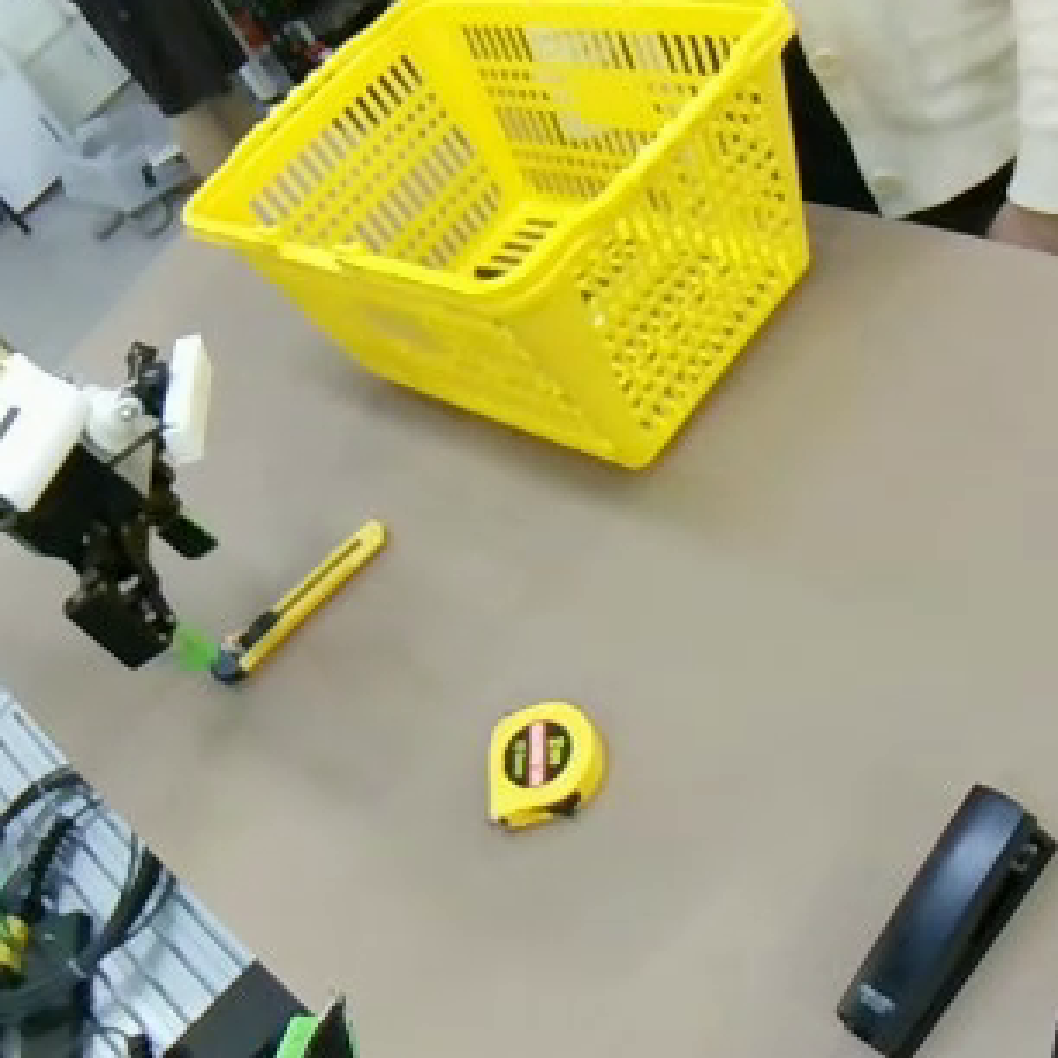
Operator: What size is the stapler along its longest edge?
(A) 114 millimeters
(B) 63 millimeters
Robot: (A) 114 millimeters
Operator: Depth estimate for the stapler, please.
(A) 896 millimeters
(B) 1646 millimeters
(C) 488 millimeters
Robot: (C) 488 millimeters
